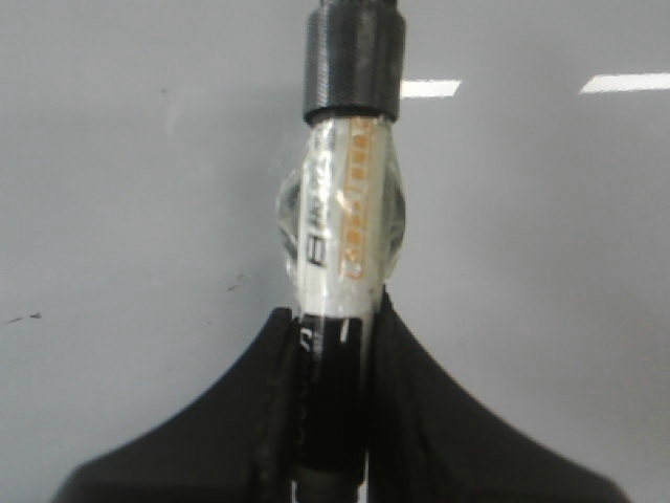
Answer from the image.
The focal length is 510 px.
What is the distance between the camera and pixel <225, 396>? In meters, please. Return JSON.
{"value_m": 0.079}
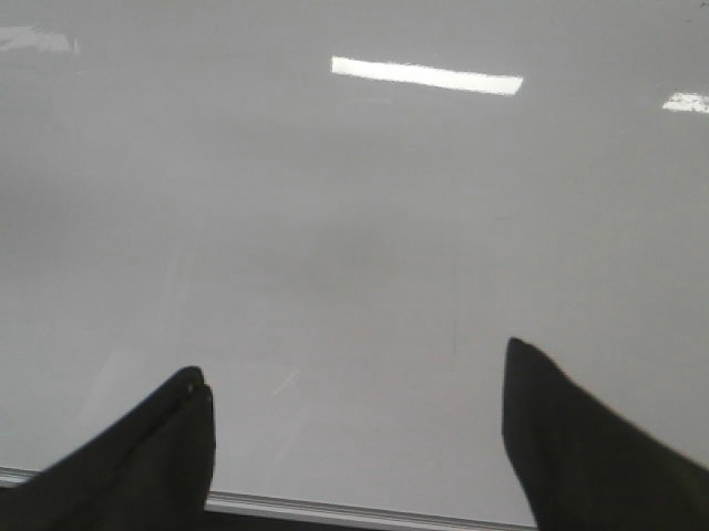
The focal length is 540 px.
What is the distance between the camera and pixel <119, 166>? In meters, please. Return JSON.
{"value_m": 0.375}
